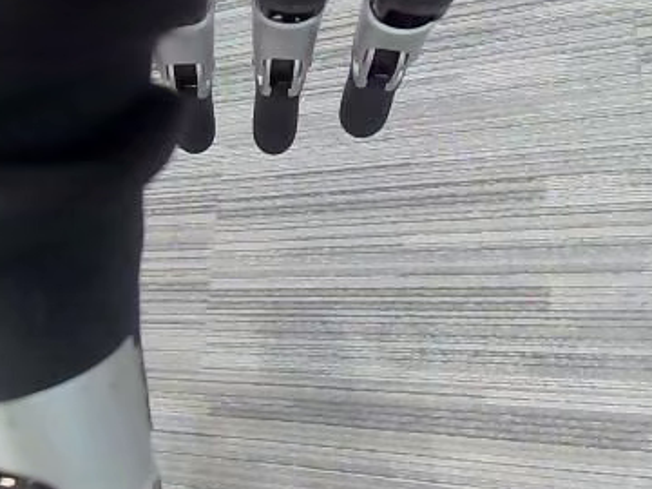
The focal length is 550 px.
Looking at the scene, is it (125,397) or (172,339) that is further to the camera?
(172,339)

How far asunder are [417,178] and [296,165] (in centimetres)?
14.4

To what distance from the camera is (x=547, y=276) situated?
1.918 feet

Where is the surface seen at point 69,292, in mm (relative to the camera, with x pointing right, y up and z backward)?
(-25, -5, -49)

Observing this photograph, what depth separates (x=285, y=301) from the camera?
0.631 metres

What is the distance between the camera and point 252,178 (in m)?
0.694

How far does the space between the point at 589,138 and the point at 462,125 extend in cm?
12.0

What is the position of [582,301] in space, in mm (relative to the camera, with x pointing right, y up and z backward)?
(236, -55, -572)

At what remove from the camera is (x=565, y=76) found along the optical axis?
0.642m

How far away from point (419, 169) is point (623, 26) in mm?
246

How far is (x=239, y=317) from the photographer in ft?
2.090

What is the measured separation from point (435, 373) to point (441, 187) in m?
0.201

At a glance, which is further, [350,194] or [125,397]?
[350,194]

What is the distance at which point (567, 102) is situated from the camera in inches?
24.95

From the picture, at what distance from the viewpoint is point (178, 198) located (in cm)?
71.6

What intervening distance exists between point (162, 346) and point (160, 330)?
21 mm

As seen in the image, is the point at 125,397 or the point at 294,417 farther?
the point at 294,417

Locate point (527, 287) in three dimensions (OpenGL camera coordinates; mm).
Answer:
(193, -43, -585)

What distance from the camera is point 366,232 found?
0.637 metres

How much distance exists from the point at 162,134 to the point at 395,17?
3.13 inches

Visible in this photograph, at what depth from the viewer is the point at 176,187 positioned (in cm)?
72.1
